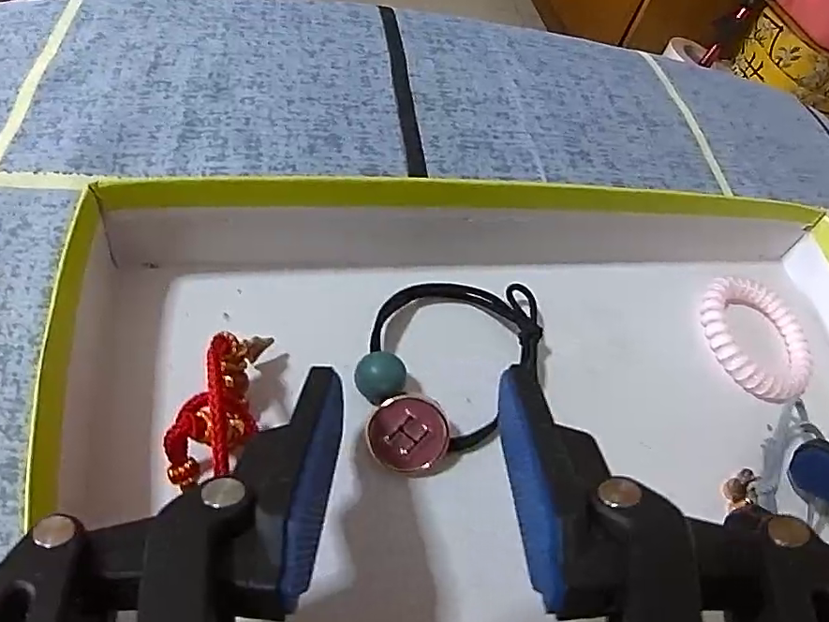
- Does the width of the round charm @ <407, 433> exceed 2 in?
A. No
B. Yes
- A
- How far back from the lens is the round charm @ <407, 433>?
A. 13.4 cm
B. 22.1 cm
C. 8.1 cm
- A
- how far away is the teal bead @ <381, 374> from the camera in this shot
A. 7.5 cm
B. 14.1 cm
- B
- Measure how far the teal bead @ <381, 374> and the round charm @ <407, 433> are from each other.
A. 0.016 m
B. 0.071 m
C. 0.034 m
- A
